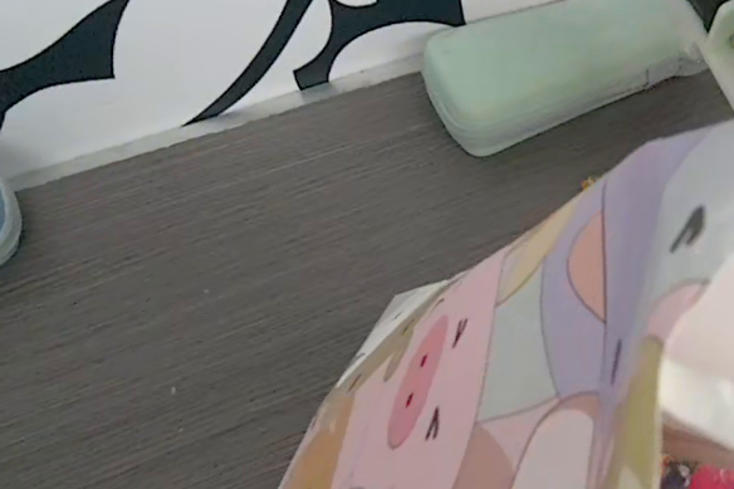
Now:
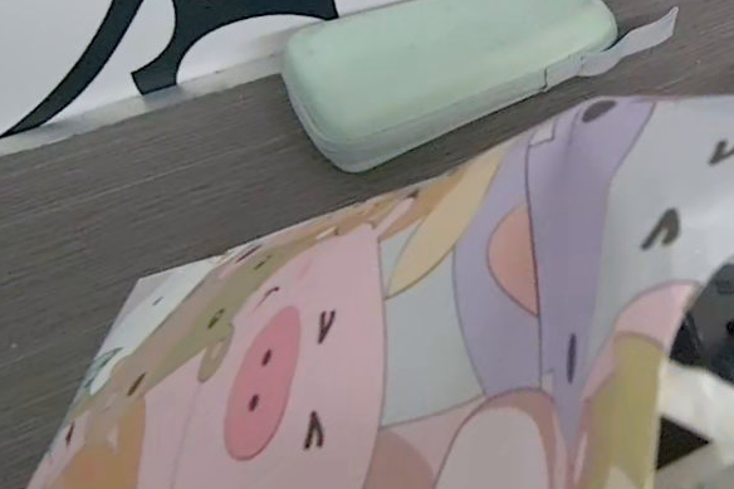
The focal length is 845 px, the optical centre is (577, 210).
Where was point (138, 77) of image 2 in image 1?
[299, 74]
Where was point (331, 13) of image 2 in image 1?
[459, 20]
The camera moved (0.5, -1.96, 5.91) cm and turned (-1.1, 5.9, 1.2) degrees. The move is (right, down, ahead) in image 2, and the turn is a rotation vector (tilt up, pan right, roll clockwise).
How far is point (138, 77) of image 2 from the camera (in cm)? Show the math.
Match in image 1: (299, 74)
Lens distortion: small, but non-square pixels can throw off triangulation
Estimated depth ≈ 48.2 cm
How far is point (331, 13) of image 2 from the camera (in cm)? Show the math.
Match in image 1: (459, 20)
Lens distortion: small, but non-square pixels can throw off triangulation
Estimated depth ≈ 51.0 cm
